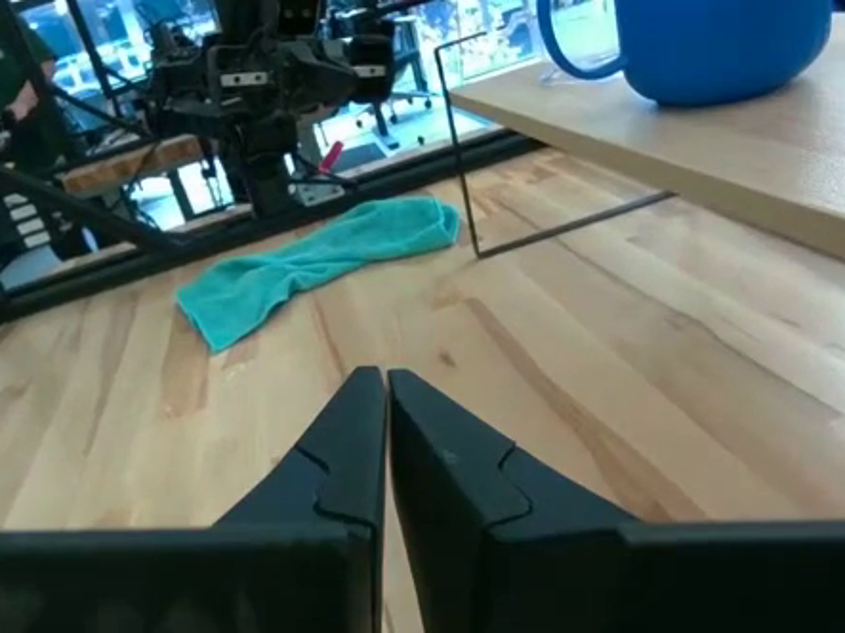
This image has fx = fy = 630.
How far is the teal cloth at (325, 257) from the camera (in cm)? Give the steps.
Real size ≈ 26.3 cm
Endpoints: (192, 319), (443, 204)
Size in pixels = √((443 - 192)² + (319 - 204)²) = 276 px
Depth = focal length × real size / size in pixels = 630 × 26.3 / 276 = 60.0 cm
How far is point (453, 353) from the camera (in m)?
0.426
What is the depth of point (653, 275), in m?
0.442
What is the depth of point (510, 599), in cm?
5.6
